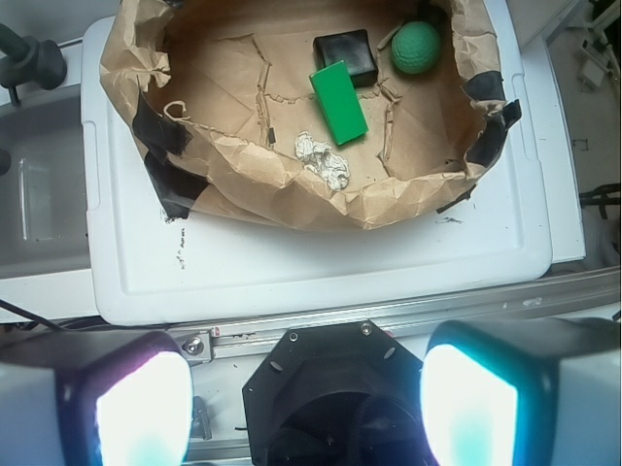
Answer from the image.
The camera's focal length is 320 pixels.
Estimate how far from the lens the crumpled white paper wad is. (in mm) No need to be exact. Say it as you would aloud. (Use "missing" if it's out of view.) Two hundred sixty-four millimetres.
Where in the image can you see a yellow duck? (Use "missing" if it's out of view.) missing
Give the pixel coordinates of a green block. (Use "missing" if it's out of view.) x=338, y=102
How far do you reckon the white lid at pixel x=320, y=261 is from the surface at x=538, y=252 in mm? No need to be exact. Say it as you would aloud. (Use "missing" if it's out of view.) One hundred ninety-seven millimetres.
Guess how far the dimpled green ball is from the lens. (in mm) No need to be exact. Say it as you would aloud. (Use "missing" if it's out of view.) Two hundred fifty-three millimetres.
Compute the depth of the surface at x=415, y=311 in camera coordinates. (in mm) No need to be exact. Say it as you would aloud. Two hundred seventy-five millimetres.
